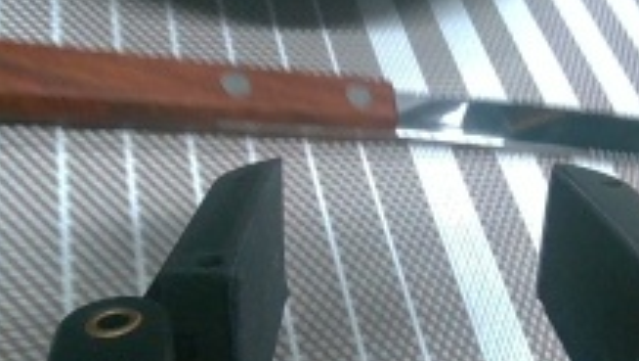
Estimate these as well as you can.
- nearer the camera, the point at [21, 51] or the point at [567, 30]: The point at [21, 51]
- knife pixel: [294, 107]
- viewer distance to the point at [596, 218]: 84mm
